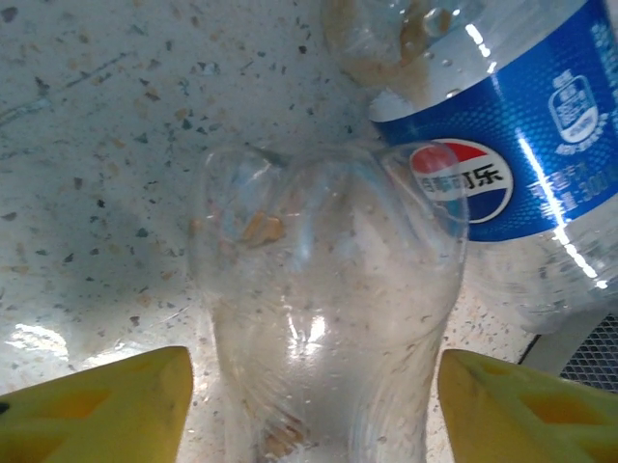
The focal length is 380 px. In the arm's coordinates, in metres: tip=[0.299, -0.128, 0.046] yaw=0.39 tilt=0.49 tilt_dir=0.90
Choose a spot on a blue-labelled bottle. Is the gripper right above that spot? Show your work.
Blue-labelled bottle: at (521, 145)
Spot straight below the gripper: (314, 368)
Offset right in the image ~ 0.044 m
Offset up in the image ~ 0.053 m
Image right, in the arm's axes = (cos(yaw), sin(yaw)) = (cos(0.39), sin(0.39)) = (0.925, 0.380)
Image up, in the arm's axes = (-sin(yaw), cos(yaw)) = (-0.380, 0.925)
Move = offset right * image right + offset up * image up = 0.044 * (0.925, 0.380) + 0.053 * (-0.380, 0.925) = (0.021, 0.066) m
New position = tip + move = (0.299, -0.128) + (0.021, 0.066) = (0.320, -0.062) m
Length of the move = sqrt(0.021**2 + 0.066**2) = 0.069 m
Lined up (within 0.02 m)? 0.069 >= 0.02, so no
